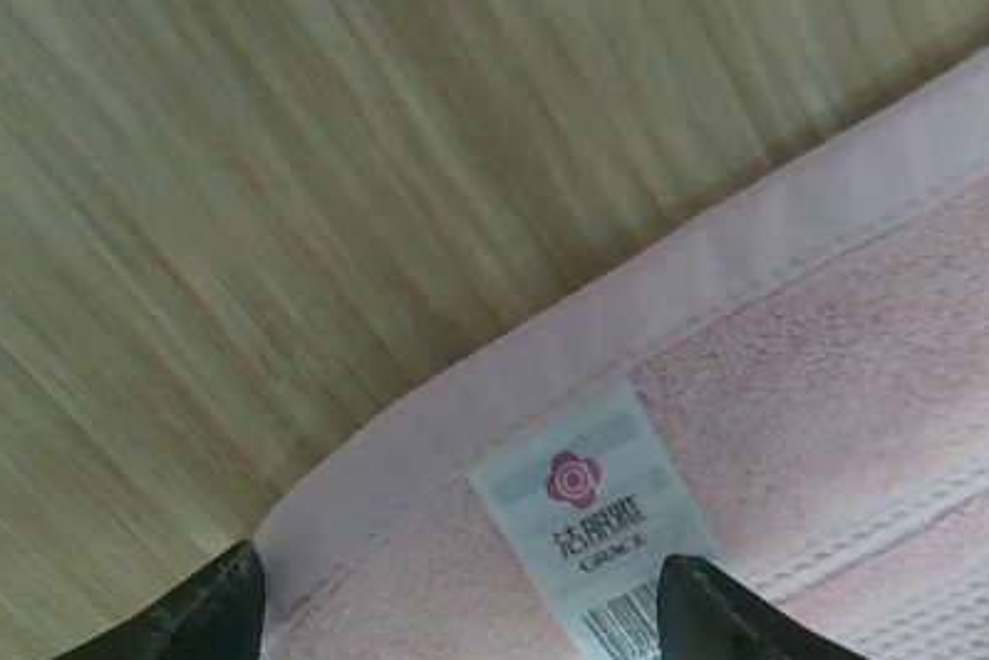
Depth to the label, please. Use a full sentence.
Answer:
The label is at a depth of 16.5 cm.
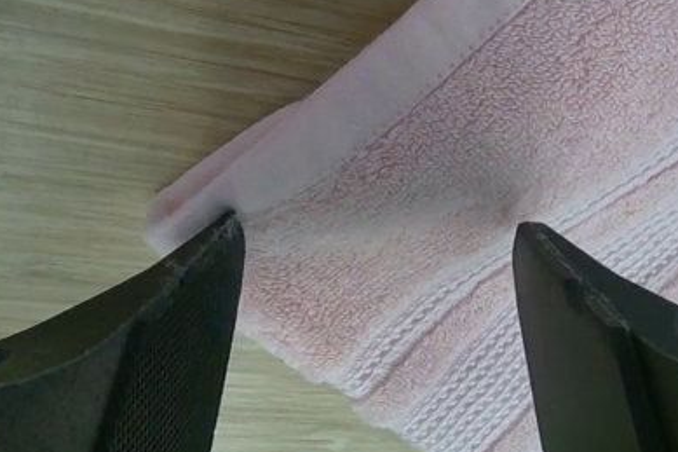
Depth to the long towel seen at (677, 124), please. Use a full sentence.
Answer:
The long towel seen at (677, 124) is at a depth of 17.3 cm.
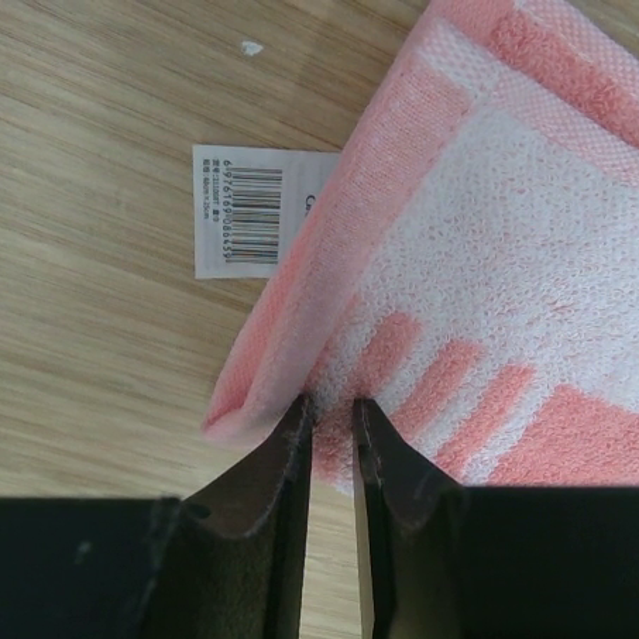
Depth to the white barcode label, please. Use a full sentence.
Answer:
The white barcode label is at a depth of 12.7 cm.
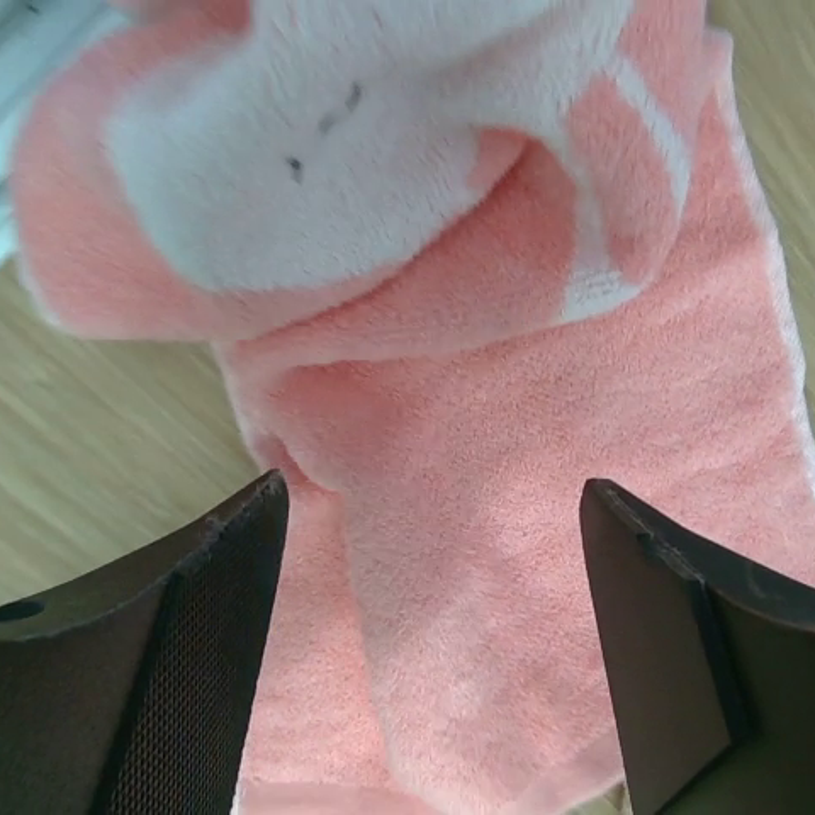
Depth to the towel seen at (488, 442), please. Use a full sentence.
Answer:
The towel seen at (488, 442) is at a depth of 18.6 cm.
